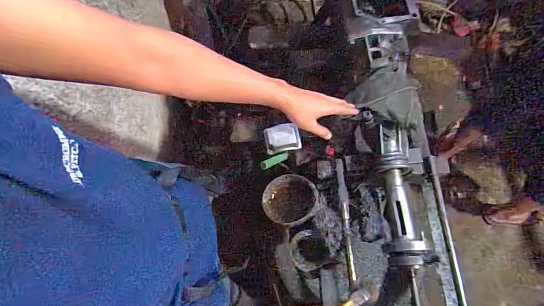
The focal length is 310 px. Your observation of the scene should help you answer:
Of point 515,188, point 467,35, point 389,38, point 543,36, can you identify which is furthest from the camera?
point 467,35

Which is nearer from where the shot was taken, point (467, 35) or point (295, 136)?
point (295, 136)

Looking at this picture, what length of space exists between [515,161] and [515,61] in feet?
1.71

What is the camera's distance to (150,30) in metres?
0.36

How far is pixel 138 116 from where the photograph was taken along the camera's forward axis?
1.14m

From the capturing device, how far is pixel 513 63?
1451 mm

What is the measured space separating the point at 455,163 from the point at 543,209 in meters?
0.35

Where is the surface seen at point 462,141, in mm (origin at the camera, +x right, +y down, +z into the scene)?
(840, -49, 1355)

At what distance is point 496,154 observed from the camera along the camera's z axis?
1.29m

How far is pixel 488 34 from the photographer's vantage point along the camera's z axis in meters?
1.54

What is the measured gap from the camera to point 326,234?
66.1 centimetres

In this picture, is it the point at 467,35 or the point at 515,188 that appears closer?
the point at 515,188

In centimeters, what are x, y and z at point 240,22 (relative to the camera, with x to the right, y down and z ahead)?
(-16.9, -68.7, 161.6)

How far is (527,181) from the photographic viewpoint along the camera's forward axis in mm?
1233

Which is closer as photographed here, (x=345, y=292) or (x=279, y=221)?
(x=345, y=292)

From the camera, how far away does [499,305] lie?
1.20 meters

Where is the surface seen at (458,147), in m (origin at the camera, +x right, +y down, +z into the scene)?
(0.828, -0.027, 1.362)

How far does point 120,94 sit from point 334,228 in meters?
0.83

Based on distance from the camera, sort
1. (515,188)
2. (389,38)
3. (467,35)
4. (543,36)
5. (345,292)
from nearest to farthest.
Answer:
(345,292)
(389,38)
(515,188)
(543,36)
(467,35)

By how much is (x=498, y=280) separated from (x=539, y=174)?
454 mm

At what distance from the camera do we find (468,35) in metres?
1.57

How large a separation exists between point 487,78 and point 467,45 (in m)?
0.20

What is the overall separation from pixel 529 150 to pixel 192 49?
4.757 ft
